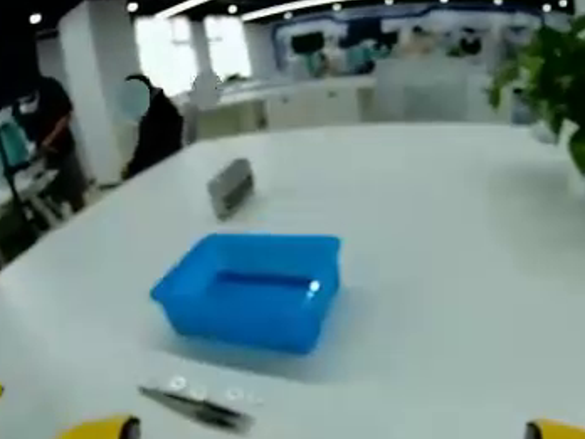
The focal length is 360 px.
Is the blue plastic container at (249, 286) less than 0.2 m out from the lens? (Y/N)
N.
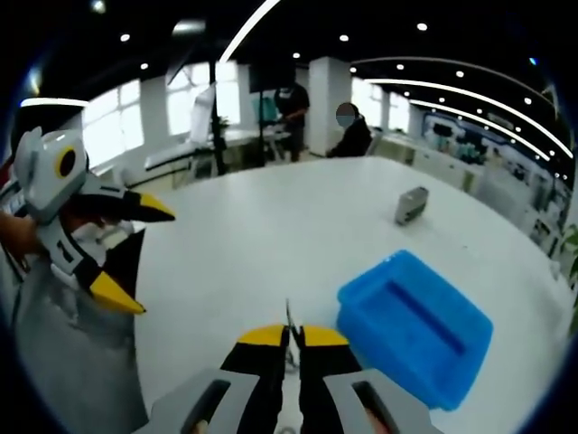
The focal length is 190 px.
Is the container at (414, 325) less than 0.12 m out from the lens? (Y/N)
N.
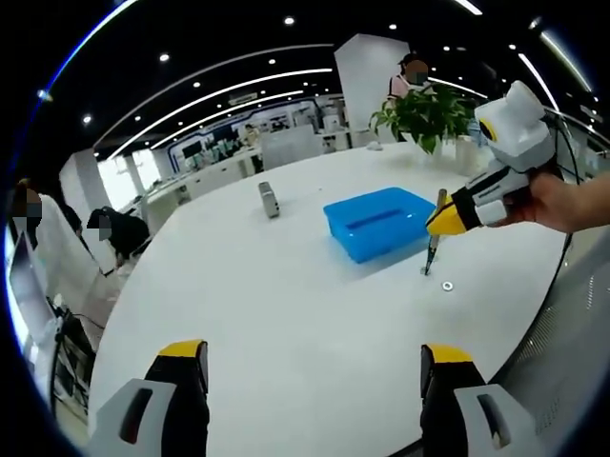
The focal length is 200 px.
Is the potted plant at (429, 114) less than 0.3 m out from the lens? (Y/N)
N.
